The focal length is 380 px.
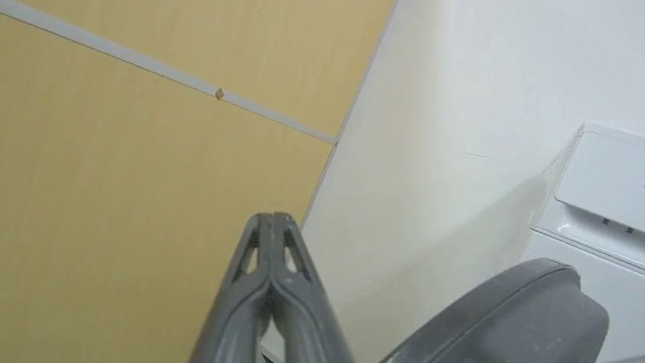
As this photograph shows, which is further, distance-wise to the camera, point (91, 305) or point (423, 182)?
point (423, 182)

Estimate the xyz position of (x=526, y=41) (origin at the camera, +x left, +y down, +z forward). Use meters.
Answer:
(-0.494, -0.338, 0.978)

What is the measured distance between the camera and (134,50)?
53.5 cm

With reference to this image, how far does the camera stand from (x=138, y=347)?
767 mm

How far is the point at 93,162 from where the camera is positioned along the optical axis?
0.547 metres

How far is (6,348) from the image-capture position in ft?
1.714

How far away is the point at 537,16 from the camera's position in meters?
0.971

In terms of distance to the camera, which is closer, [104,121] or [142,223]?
[104,121]

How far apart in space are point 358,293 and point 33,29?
3.151ft

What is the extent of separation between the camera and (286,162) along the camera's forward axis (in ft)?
3.186

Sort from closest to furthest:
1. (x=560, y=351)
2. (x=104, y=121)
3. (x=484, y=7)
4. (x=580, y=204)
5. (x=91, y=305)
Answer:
(x=560, y=351) → (x=580, y=204) → (x=104, y=121) → (x=91, y=305) → (x=484, y=7)

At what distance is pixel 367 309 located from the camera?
42.53 inches

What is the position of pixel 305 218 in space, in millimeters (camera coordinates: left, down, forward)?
(54, 117, 1157)

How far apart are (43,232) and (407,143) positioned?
88.0cm

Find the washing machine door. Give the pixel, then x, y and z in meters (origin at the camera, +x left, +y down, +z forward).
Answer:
(504,320), at (-0.071, 0.054, 0.151)

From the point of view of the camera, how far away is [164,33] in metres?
0.565

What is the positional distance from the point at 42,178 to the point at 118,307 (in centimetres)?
31.5

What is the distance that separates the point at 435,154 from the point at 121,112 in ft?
2.569
